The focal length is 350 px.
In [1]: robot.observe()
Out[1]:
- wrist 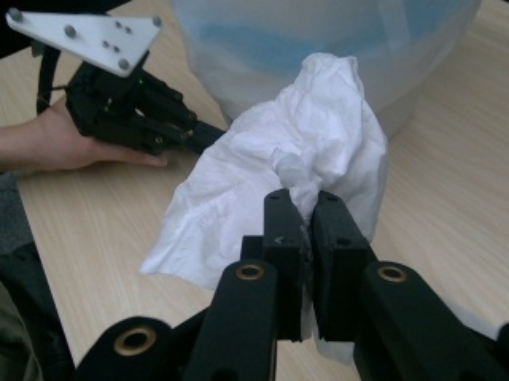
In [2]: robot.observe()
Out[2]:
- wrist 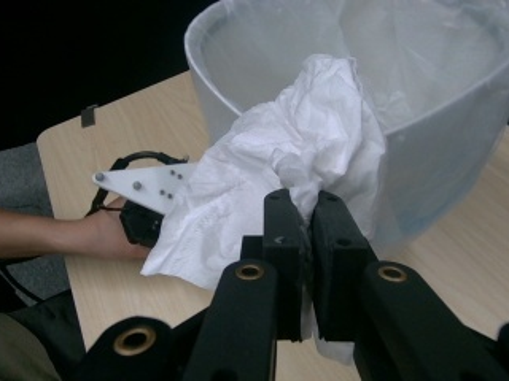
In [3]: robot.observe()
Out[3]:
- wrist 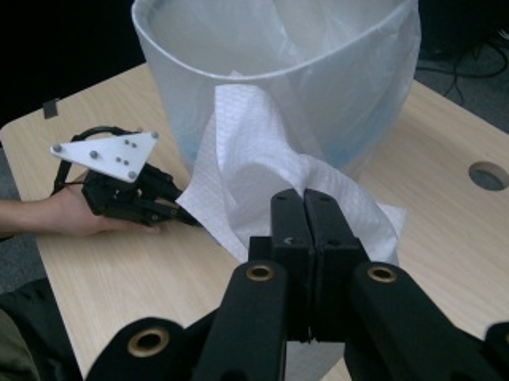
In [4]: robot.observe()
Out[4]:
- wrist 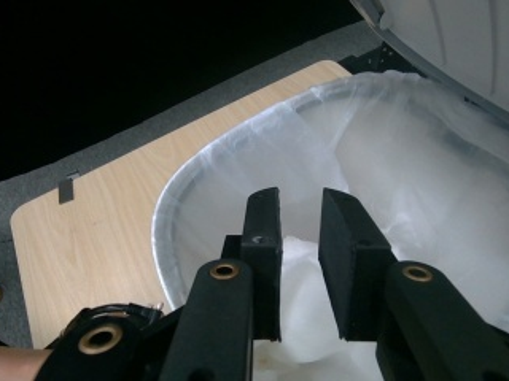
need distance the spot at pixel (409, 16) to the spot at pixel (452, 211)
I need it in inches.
Estimated: 5.3 inches.

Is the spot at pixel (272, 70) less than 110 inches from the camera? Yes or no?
yes

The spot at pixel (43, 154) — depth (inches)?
Depth: 51.2 inches.

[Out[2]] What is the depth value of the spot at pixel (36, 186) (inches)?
I'd say 56.6 inches.

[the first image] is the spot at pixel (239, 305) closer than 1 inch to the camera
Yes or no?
no

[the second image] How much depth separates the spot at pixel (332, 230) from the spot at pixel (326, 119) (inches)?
Something like 1.8 inches.

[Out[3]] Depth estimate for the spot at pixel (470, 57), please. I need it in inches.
About 66.6 inches.

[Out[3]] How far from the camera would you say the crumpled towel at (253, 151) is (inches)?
It's 6.1 inches away.

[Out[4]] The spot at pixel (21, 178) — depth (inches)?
Roughly 59.3 inches from the viewpoint.

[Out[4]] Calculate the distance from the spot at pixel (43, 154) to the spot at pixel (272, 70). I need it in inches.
It comes to 39.5 inches.

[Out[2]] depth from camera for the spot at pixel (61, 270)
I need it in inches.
Its depth is about 47.1 inches.

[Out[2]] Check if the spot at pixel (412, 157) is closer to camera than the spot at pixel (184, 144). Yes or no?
yes

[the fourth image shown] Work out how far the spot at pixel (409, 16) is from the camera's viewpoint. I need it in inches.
About 7.2 inches from the camera.

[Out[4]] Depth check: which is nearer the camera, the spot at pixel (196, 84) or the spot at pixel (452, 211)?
It looks like the spot at pixel (452, 211) is nearer.

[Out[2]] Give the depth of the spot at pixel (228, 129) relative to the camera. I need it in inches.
The camera is 8.1 inches from the spot at pixel (228, 129).

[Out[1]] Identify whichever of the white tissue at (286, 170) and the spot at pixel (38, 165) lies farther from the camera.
My answer is the spot at pixel (38, 165).

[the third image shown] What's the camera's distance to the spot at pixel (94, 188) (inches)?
Around 13.9 inches.

